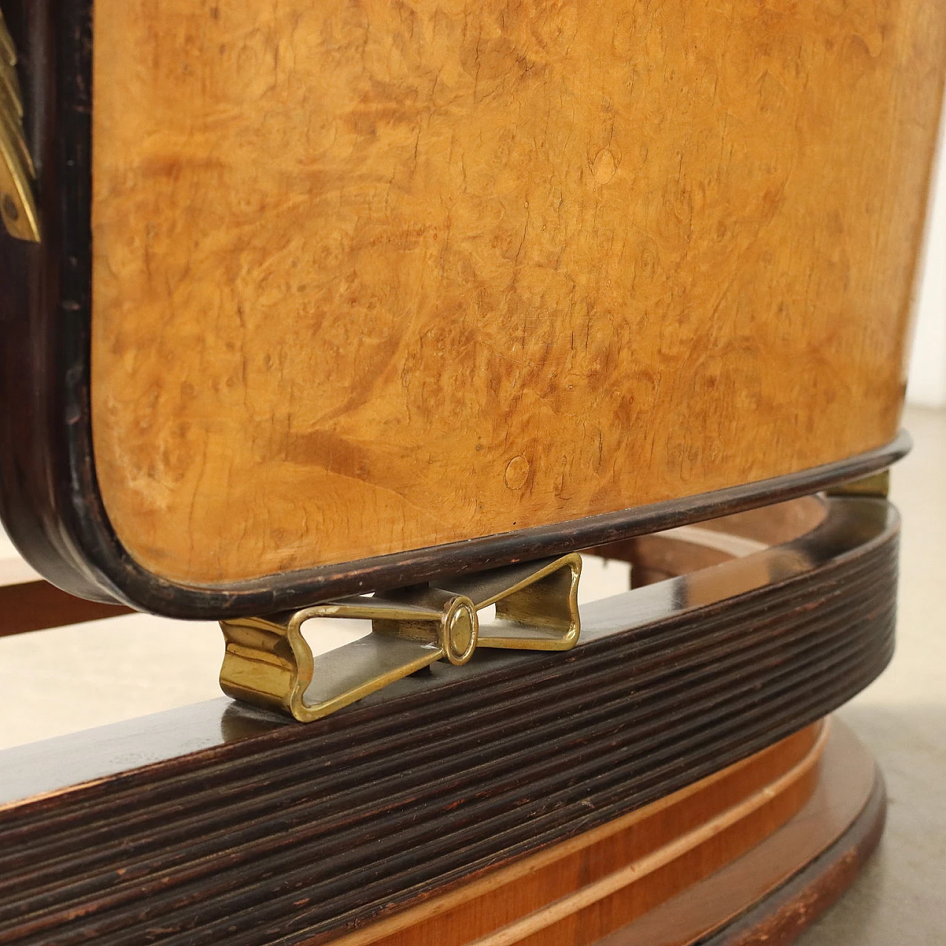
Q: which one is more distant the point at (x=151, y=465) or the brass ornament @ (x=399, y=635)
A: brass ornament @ (x=399, y=635)
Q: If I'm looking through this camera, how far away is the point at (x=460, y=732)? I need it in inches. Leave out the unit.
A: 28.9
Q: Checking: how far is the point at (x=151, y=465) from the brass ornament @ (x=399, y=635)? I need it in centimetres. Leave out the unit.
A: 16.7
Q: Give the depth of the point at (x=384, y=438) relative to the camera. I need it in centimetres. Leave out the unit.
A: 67.9
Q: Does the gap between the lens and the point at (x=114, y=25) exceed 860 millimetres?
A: no
